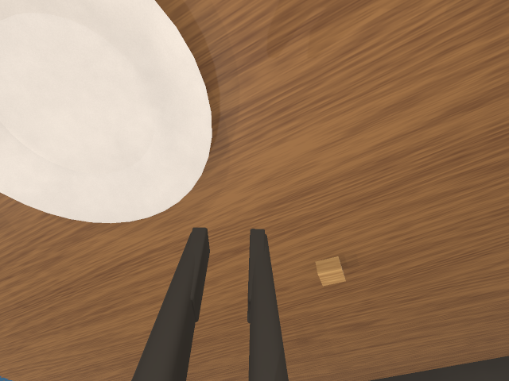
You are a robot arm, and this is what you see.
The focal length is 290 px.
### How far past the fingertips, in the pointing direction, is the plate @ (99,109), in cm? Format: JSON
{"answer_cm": 12.7}

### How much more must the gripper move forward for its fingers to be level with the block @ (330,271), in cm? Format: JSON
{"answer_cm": 11.4}

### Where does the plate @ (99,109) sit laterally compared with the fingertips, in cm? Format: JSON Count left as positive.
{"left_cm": 11.1}

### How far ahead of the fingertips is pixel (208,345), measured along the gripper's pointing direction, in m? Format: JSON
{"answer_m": 0.127}

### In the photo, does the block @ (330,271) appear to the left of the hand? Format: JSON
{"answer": false}

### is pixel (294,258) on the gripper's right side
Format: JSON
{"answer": true}

